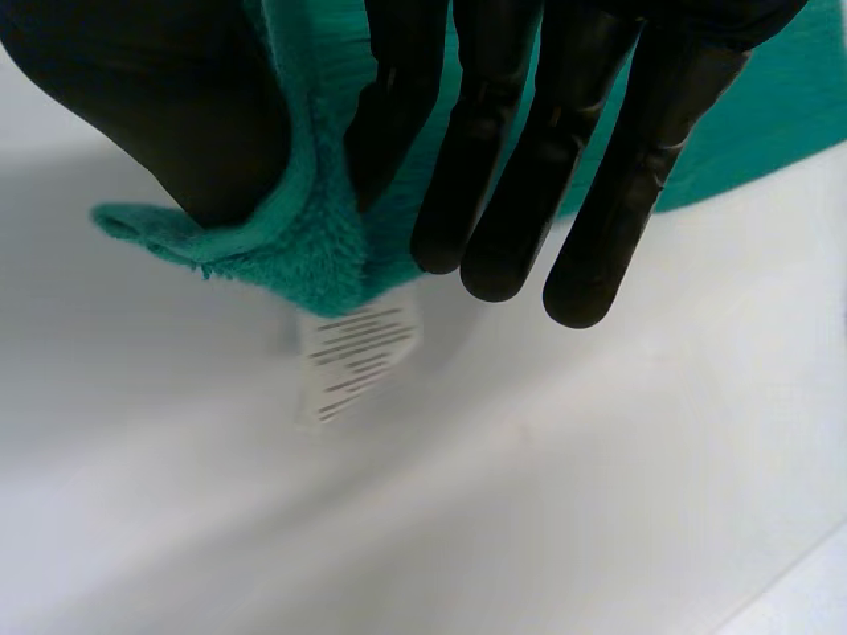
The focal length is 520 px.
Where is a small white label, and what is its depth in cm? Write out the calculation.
Pixel: (355, 349)
Endpoints: (300, 371), (419, 340)
Apparent span = sqrt((419 - 300)**2 + (371 - 340)**2) = 123 px
Physical span ~ 4.2 cm
Depth = focal length * physical span / apparent span = 520 * 4.2 / 123 = 17.8 cm
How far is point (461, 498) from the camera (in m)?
0.19
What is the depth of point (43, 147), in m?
0.15
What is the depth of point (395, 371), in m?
0.18
